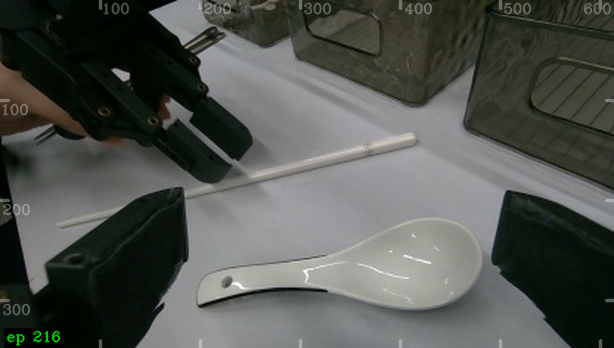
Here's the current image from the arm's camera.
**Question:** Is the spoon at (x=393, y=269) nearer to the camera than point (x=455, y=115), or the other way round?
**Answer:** the spoon at (x=393, y=269)

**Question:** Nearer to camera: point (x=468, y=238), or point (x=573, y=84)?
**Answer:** point (x=468, y=238)

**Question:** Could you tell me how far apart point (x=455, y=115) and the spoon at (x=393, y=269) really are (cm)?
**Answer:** ~12.6 centimeters

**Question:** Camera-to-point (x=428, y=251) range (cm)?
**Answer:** ~14.3 centimeters

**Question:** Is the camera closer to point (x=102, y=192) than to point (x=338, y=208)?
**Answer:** nope

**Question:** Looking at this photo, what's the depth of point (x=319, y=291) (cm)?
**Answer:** ~14.5 centimeters

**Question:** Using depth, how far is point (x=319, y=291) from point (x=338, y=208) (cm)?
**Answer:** ~5.4 centimeters

